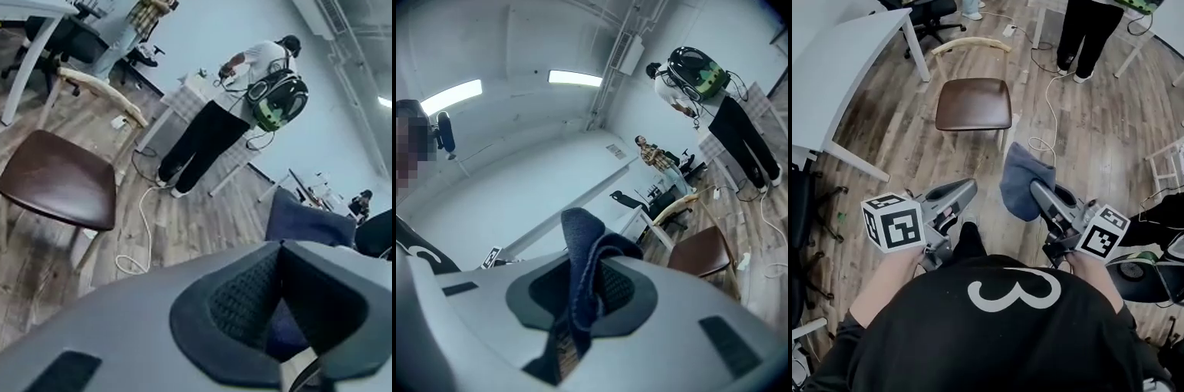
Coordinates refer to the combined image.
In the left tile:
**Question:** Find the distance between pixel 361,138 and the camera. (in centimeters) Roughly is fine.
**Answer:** Approx. 347 centimeters

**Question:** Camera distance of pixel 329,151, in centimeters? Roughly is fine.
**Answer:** Approx. 372 centimeters

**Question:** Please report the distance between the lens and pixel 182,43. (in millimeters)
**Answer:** Approx. 2657 millimeters

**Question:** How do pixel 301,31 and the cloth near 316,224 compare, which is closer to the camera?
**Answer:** The cloth near 316,224

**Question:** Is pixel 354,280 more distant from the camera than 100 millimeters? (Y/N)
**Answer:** N

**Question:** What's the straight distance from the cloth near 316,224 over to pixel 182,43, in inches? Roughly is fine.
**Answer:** Approx. 137 inches

